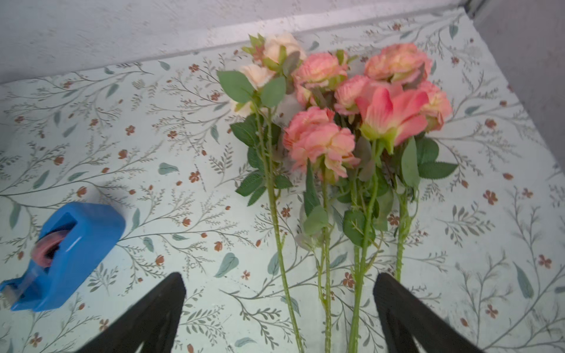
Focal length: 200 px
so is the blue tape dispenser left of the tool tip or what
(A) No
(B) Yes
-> (B)
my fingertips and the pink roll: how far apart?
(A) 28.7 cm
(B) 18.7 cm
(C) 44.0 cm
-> (A)
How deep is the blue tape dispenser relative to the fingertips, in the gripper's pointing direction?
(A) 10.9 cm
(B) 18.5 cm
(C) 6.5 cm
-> (A)
